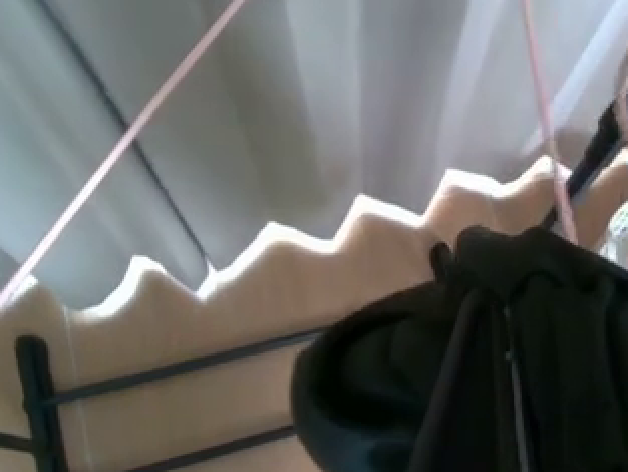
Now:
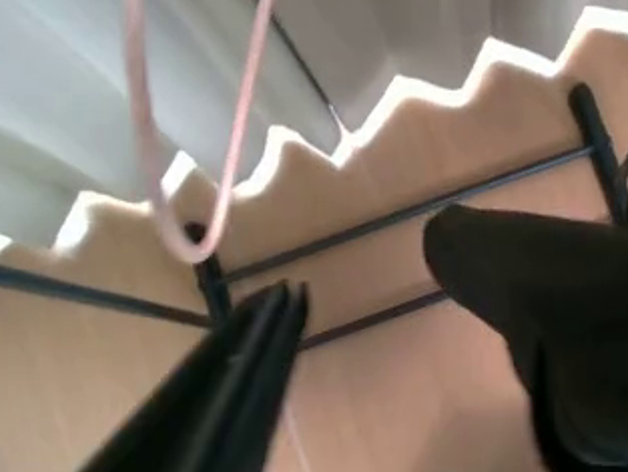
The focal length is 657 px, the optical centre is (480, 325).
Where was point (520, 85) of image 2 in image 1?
[387, 238]
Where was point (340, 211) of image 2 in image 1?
[193, 340]
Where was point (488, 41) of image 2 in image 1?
[359, 197]
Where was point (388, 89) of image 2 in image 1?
[260, 233]
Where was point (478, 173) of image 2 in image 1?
[338, 315]
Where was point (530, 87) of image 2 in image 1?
[397, 241]
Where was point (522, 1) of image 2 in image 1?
[394, 166]
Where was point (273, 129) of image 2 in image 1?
[136, 259]
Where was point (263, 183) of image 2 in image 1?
[116, 308]
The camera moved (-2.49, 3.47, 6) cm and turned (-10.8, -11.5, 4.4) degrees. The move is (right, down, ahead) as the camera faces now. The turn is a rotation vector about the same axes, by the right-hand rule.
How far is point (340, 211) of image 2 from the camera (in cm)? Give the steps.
Same point in image 1: (193, 340)
Lens distortion: small
With the camera's turn undone = (193, 340) rotated by (10.8, 11.5, -4.4) degrees = (335, 234)
Disparity in y = 234 - 211 = 23 px
Pixels from centre = 234 - 325 = -91 px
Depth = (focal length · move down - pixels from centre · move ahead) / disparity = (657 · 3.47 - (-91) · 6) / 23 = (2279.79 - (-546)) / 23 = 2825.79 / 23 = 122.9 cm
